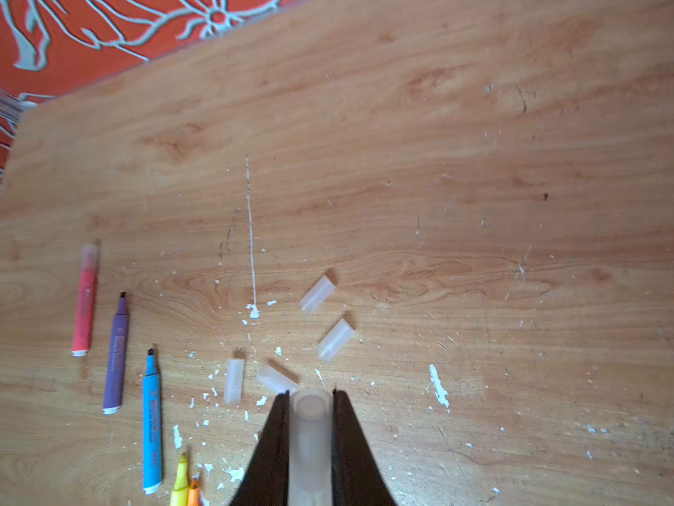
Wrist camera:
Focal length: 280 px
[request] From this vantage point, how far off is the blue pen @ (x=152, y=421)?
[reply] 27.6 cm
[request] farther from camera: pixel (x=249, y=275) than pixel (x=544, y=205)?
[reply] yep
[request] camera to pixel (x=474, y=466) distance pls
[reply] 21.3 cm
